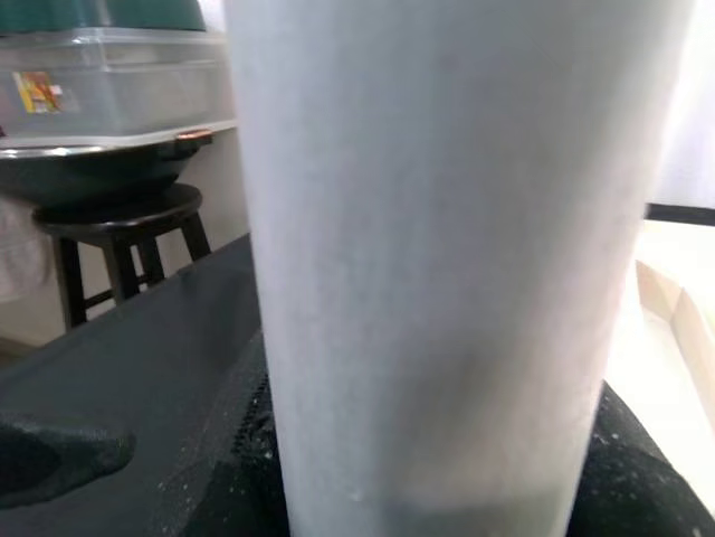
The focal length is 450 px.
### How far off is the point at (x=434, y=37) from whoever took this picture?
From the viewpoint of this photo, the point at (x=434, y=37) is 3.8 cm away.

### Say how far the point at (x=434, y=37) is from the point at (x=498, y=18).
The 3D distance between the point at (x=434, y=37) and the point at (x=498, y=18) comes to 0.5 cm.

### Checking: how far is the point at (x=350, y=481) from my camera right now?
Relative to the camera, the point at (x=350, y=481) sits at a depth of 5.7 cm.

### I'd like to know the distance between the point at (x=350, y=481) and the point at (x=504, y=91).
Between the point at (x=350, y=481) and the point at (x=504, y=91), the distance is 4.8 cm.

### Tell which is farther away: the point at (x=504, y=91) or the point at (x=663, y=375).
Out of the point at (x=504, y=91) and the point at (x=663, y=375), the one further from the camera is the point at (x=663, y=375).

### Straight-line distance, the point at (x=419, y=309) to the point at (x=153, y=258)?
The point at (x=153, y=258) lies at a distance from the point at (x=419, y=309) of about 89.8 cm.

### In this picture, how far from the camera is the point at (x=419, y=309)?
Measured from the camera, the point at (x=419, y=309) is 4.9 cm away.

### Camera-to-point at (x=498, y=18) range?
The point at (x=498, y=18) sits 3.8 cm from the camera.

